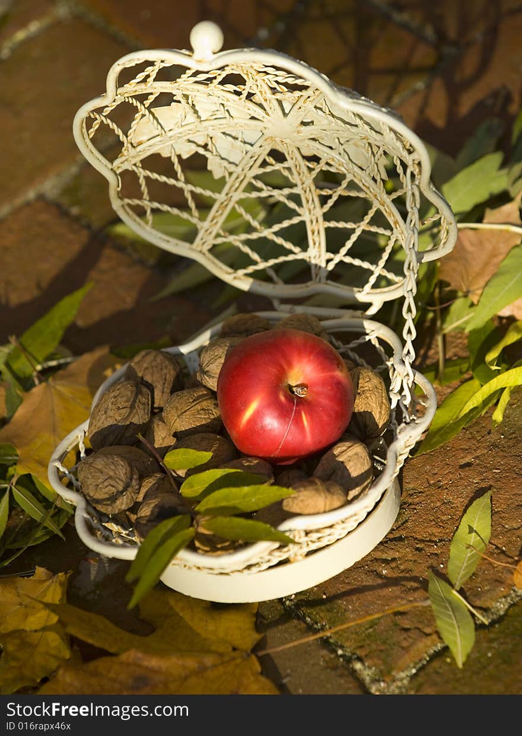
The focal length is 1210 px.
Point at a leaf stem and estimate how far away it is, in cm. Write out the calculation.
Location: (343, 626)
Opposite edges: (256, 654), (428, 600)
Apparent size = √((428 − 256)² + (654 − 600)²) = 180 px
Actual size ≈ 8.7 cm
Depth = focal length × actual size ÷ apparent size = 1210 × 8.7 ÷ 180 = 58.5 cm
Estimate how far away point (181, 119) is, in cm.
60.1
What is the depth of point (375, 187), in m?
0.594
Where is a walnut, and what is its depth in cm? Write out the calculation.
Location: (369, 404)
Opposite edges: (368, 368), (369, 439)
Apparent size = √((369 − 368)² + (439 − 368)²) = 71 px
Actual size ≈ 3.6 cm
Depth = focal length × actual size ÷ apparent size = 1210 × 3.6 ÷ 71 = 61.4 cm
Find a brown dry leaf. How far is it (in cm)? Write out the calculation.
Location: (164, 676)
Opposite edges: (40, 690), (269, 681)
Apparent size = √((269 − 40)² + (690 − 681)²) = 229 px
Actual size ≈ 10.7 cm
Depth = focal length × actual size ÷ apparent size = 1210 × 10.7 ÷ 229 = 56.5 cm
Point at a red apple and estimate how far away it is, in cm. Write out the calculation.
Location: (285, 395)
Opposite edges: (217, 400), (353, 391)
Apparent size = √((353 − 217)² + (400 − 391)²) = 136 px
Actual size ≈ 6.6 cm
Depth = focal length × actual size ÷ apparent size = 1210 × 6.6 ÷ 136 = 58.7 cm
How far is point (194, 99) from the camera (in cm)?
59.3
